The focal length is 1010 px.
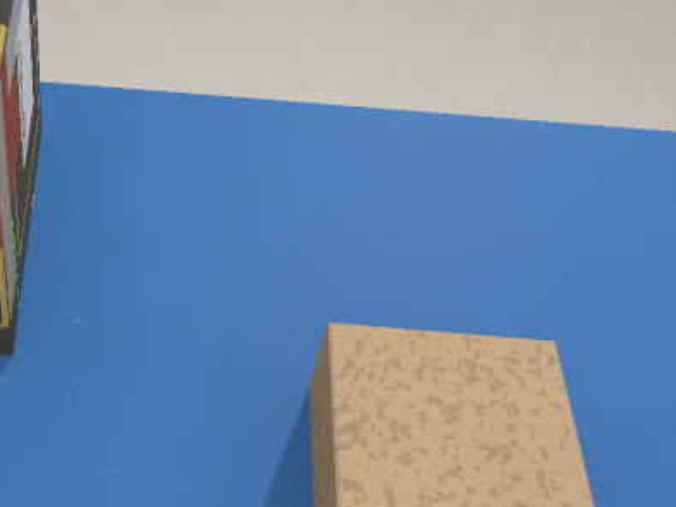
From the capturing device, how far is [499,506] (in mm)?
232

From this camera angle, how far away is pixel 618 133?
14.94 inches

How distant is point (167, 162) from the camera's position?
32.7 cm

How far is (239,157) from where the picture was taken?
0.335m

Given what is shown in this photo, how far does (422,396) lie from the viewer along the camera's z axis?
0.813 feet

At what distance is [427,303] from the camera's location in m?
0.308

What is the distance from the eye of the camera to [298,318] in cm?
29.5

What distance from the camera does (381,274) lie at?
0.312m

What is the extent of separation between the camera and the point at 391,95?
4.591 ft
